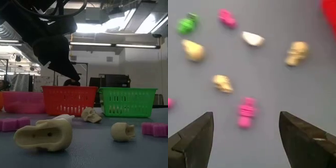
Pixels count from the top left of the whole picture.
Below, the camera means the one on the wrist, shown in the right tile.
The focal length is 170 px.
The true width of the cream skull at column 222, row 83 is 20 millimeters.
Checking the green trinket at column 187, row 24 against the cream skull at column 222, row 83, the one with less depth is the cream skull.
